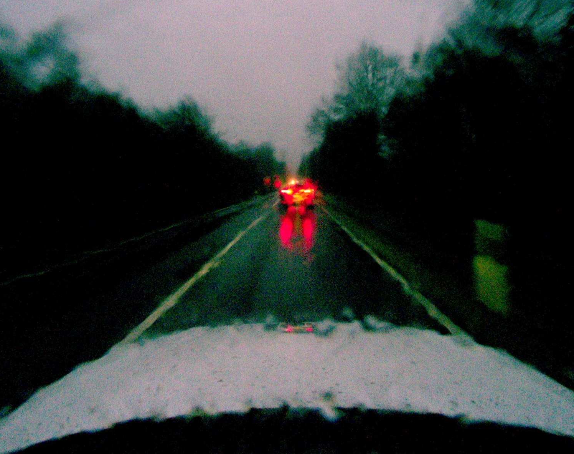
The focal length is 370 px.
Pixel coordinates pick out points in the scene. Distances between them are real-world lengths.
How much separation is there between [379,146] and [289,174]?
2524 cm

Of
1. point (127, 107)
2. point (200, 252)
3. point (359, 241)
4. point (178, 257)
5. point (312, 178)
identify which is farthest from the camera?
point (127, 107)

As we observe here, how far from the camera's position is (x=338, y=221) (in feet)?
48.2

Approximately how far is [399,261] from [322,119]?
35.1m

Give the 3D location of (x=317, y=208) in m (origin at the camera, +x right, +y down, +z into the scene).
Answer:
(1.68, -0.99, 20.10)

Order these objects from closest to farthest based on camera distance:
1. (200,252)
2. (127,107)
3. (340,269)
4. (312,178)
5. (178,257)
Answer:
(340,269), (178,257), (200,252), (312,178), (127,107)

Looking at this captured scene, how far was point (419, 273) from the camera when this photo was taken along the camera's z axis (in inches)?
253

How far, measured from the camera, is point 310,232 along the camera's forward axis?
20075 millimetres

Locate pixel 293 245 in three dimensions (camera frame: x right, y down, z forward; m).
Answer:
(0.36, 0.94, 20.19)

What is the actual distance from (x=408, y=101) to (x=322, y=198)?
10662 mm

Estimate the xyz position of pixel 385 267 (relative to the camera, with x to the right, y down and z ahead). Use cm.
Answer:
(179, 72, 684)

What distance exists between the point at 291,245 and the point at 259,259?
1250 cm

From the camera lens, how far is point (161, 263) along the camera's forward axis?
7423 millimetres

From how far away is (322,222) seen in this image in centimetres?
2001

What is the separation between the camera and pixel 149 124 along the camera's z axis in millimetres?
33265

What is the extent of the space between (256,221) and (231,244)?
5900mm

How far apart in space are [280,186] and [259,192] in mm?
34619

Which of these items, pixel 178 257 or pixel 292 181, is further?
pixel 292 181

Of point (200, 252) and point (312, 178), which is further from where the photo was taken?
point (312, 178)

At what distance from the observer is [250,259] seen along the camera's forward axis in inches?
300

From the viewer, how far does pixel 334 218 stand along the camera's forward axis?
16.1 metres

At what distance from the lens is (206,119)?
137 ft

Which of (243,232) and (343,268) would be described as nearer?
(343,268)
